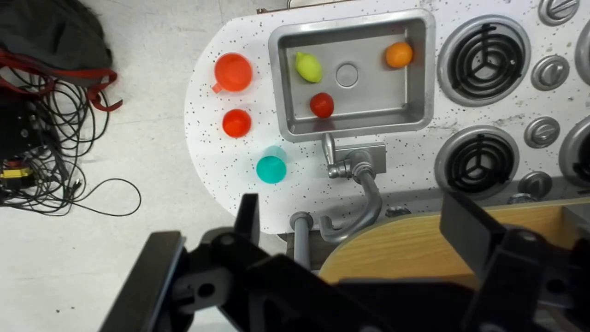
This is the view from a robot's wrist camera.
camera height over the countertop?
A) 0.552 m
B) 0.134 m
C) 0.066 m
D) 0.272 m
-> A) 0.552 m
